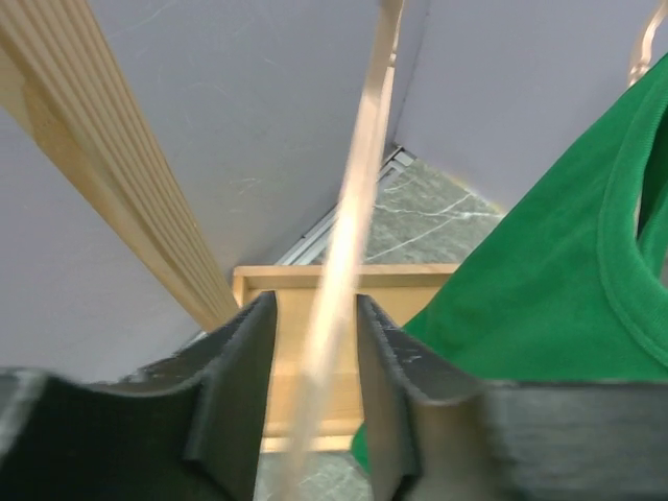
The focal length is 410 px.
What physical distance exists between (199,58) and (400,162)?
0.496 meters

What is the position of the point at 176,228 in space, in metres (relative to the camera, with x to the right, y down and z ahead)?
(-0.085, -0.014, 0.222)

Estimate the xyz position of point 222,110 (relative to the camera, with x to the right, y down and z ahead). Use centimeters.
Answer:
(-9.5, -12.4, 35.4)

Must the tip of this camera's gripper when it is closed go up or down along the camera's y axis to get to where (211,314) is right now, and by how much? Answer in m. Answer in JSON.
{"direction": "down", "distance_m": 0.029}

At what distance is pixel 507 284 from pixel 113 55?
12.36 inches

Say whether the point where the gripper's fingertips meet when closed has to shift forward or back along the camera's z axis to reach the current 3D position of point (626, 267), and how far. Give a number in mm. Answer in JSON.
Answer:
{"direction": "forward", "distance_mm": 49}

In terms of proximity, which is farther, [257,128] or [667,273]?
[257,128]

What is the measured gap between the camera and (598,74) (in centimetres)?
46.4

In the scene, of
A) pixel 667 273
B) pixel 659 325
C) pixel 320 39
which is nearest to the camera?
pixel 659 325

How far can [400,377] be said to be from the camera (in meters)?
0.075

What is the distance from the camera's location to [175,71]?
0.959 feet

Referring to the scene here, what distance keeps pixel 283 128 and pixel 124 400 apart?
1.414 ft

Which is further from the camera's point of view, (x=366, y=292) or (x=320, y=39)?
(x=366, y=292)

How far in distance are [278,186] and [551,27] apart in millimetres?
369

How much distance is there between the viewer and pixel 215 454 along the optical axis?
2.87 inches

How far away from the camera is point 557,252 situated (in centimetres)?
27.8

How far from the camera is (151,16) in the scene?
0.829 feet

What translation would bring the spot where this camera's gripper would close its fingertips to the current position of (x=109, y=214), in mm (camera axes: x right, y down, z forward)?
(-86, -34, 18)

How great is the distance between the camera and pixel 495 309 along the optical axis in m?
0.359

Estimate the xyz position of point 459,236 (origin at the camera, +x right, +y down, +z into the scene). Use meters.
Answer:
(0.208, -0.027, 0.667)

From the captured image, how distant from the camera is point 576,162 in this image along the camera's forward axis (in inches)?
11.23

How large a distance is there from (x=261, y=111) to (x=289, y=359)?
32.8 cm

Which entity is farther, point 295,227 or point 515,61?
point 295,227

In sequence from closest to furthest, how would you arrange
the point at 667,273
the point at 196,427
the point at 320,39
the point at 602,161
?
the point at 196,427, the point at 667,273, the point at 602,161, the point at 320,39

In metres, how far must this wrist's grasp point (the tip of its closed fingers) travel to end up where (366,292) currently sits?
0.462

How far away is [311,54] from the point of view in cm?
40.1
